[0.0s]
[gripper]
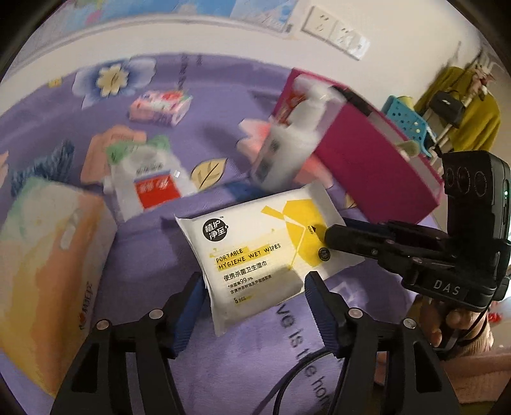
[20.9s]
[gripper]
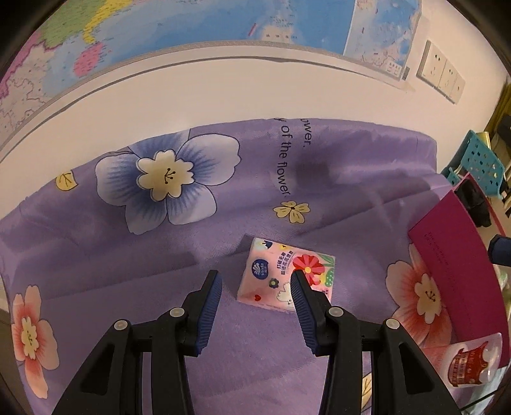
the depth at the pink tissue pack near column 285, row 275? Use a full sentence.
The pink tissue pack near column 285, row 275 sits 15.0 cm from the camera.

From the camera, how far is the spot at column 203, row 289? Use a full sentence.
The distance from the camera to the spot at column 203, row 289 is 9.7 cm.

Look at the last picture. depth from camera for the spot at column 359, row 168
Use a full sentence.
The z-distance from the camera to the spot at column 359, row 168 is 27.9 cm.

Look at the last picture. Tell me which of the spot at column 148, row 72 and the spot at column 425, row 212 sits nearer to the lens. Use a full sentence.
For the spot at column 148, row 72 versus the spot at column 425, row 212, closer to the camera is the spot at column 148, row 72.

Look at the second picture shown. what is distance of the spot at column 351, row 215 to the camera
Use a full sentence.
The spot at column 351, row 215 appears at a camera distance of 21.6 cm.

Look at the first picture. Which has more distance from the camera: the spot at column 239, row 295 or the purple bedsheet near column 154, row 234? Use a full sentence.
Measured from the camera, the farther of the purple bedsheet near column 154, row 234 and the spot at column 239, row 295 is the purple bedsheet near column 154, row 234.

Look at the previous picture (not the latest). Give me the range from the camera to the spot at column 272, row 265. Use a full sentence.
The range from the camera to the spot at column 272, row 265 is 12.9 cm.

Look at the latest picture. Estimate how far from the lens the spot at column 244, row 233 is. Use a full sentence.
The distance from the camera to the spot at column 244, row 233 is 19.3 cm.

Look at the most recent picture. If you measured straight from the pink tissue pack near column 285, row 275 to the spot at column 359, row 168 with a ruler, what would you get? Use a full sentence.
From the pink tissue pack near column 285, row 275 to the spot at column 359, row 168 it is 23.5 cm.

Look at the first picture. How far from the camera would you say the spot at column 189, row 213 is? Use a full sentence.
From the lens, the spot at column 189, row 213 is about 15.9 cm away.

